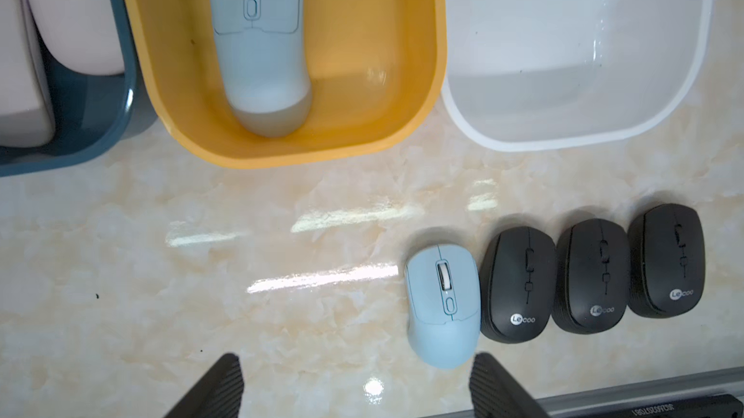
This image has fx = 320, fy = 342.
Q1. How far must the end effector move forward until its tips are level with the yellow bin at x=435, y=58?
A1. 126 mm.

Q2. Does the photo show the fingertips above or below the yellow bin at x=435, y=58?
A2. Below.

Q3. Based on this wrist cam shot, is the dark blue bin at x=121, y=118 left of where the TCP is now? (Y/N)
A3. Y.

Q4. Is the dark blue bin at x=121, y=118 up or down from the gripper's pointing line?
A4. Up.

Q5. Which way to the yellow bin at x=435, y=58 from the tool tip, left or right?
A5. Right.

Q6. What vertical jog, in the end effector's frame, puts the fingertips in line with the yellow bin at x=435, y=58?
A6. Up 69 mm.

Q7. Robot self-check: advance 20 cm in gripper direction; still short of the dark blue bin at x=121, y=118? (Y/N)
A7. N.

